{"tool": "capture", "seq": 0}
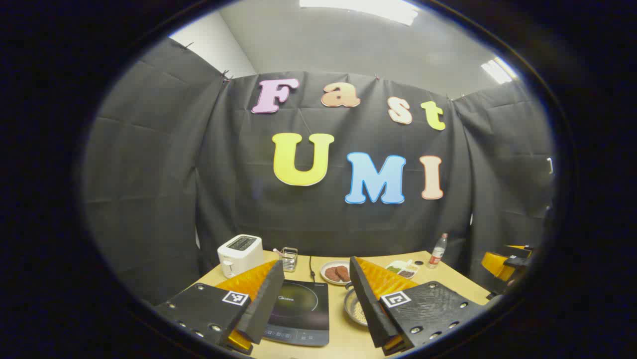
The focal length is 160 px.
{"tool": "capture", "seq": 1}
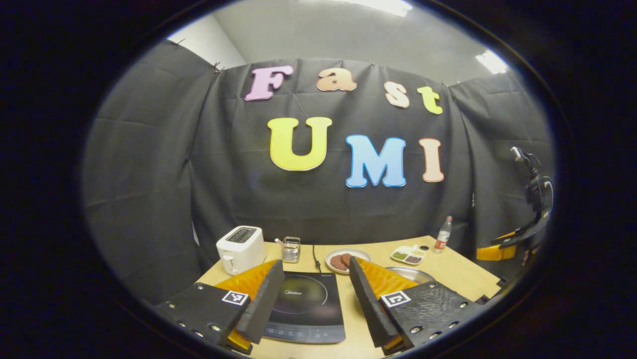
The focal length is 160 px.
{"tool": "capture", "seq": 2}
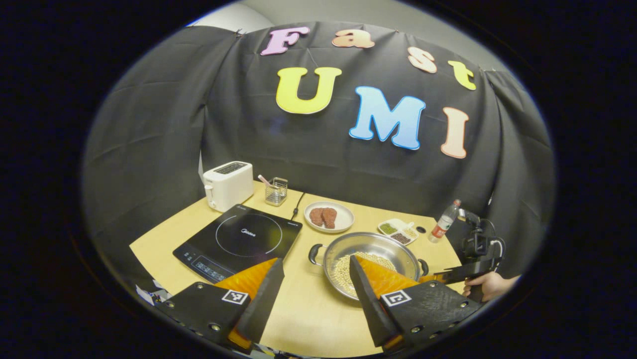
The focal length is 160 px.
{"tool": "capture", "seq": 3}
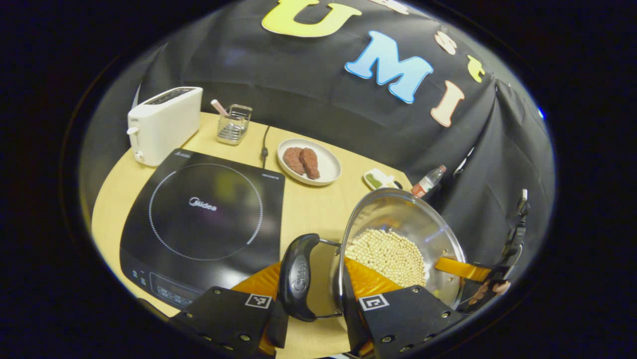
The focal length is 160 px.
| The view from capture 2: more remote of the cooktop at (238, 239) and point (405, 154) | point (405, 154) |
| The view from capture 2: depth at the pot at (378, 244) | 0.471 metres |
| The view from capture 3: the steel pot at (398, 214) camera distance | 0.239 metres |
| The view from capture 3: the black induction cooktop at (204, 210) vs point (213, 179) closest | the black induction cooktop at (204, 210) |
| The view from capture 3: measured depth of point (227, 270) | 0.166 metres |
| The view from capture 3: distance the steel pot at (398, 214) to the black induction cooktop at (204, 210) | 0.330 metres |
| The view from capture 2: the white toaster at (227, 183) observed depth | 0.548 metres |
